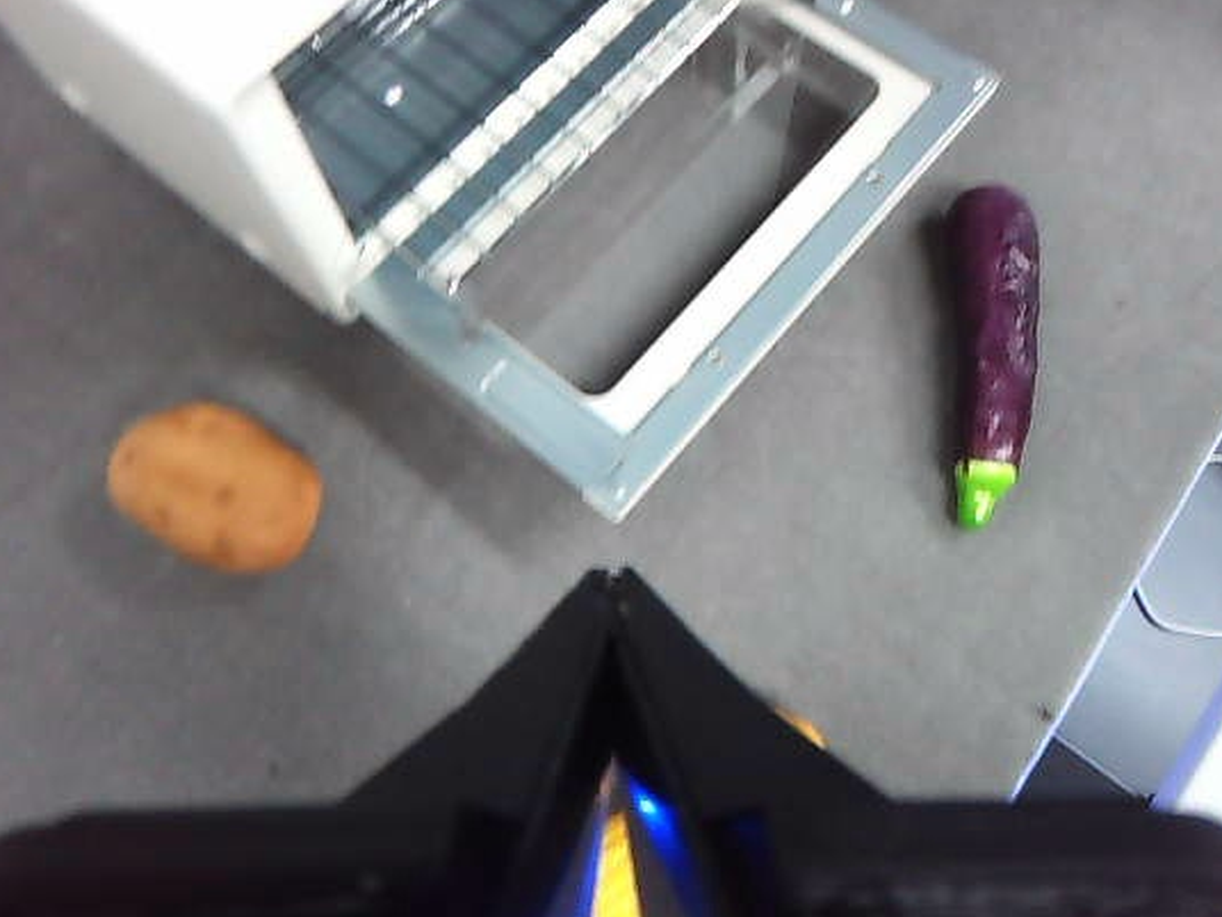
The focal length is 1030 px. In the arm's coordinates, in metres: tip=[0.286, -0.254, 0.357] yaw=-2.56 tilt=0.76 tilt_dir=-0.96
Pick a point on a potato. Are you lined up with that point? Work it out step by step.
Potato: at (217, 491)
Spot straight below the gripper: (634, 780)
Gap right in the image: about -0.172 m
Gap up in the image: about 0.110 m
Image right, in the arm's axes = (cos(yaw), sin(yaw)) = (cos(-2.56), sin(-2.56)) = (-0.836, -0.549)
Image up, in the arm's axes = (-sin(yaw), cos(yaw)) = (0.549, -0.836)
Move = gap right * image right + gap up * image up = -0.172 * (-0.836, -0.549) + 0.110 * (0.549, -0.836) = (0.204, 0.002) m
Target = tip + move = (0.286, -0.254) + (0.204, 0.002) = (0.490, -0.252) m
Length of the move = sqrt(0.204^2 + 0.002^2) = 0.204 m
Lined up (within 0.02 m)? 0.204 >= 0.02, so no
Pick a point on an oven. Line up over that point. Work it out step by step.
Oven: at (322, 5)
Spot straight below the gripper: (634, 780)
Gap right in the image: about -0.094 m
Gap up in the image: about 0.220 m
Image right, in the arm's axes = (cos(yaw), sin(yaw)) = (cos(-2.56), sin(-2.56)) = (-0.836, -0.549)
Image up, in the arm's axes = (-sin(yaw), cos(yaw)) = (0.549, -0.836)
Move = gap right * image right + gap up * image up = -0.094 * (-0.836, -0.549) + 0.220 * (0.549, -0.836) = (0.199, -0.132) m
Target = tip + move = (0.286, -0.254) + (0.199, -0.132) = (0.485, -0.386) m
Length of the move = sqrt(0.199^2 + (-0.132)^2) = 0.239 m
Lined up before moving (within 0.02 m)? 0.239 >= 0.02, so no
